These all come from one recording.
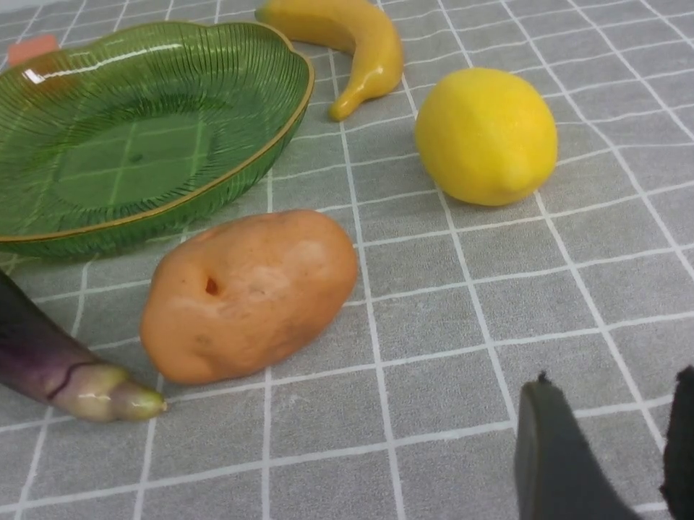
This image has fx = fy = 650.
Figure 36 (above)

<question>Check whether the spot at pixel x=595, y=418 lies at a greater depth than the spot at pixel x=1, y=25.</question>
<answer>No</answer>
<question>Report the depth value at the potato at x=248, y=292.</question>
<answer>24.8 cm</answer>
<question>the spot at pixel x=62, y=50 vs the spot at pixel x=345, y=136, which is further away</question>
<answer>The spot at pixel x=62, y=50</answer>
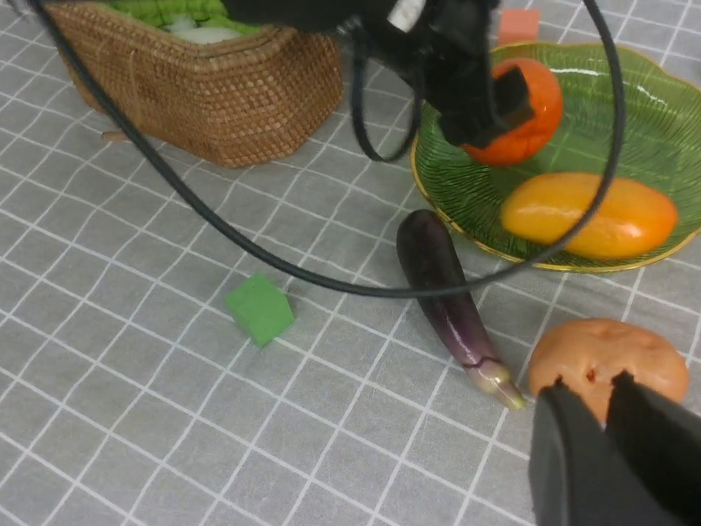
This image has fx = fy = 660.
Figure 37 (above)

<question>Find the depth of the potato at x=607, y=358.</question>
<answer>41.0 cm</answer>
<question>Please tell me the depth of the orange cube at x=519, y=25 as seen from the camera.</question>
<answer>60.7 cm</answer>
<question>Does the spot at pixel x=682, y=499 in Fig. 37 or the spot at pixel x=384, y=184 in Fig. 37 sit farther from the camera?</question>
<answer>The spot at pixel x=384, y=184 in Fig. 37</answer>
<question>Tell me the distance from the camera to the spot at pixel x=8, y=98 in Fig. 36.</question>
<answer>46.7 cm</answer>
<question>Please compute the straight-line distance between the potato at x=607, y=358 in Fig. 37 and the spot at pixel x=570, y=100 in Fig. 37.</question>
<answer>28.3 cm</answer>
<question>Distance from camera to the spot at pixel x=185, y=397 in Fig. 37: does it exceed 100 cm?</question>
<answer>No</answer>
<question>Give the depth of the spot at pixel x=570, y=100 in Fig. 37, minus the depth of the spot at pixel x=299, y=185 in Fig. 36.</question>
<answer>21.7 cm</answer>
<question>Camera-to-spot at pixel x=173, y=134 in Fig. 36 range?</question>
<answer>44.9 cm</answer>
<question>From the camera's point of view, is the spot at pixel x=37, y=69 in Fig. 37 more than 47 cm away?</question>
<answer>Yes</answer>
